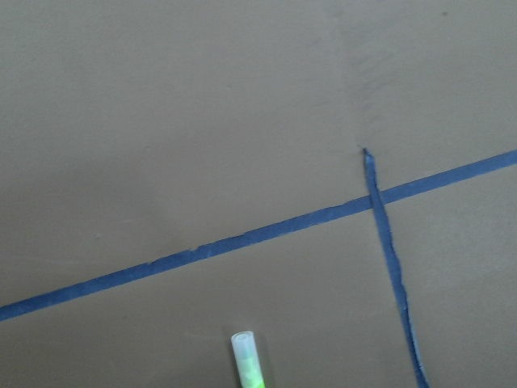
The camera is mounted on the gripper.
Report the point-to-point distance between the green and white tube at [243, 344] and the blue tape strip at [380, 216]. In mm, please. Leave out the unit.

137

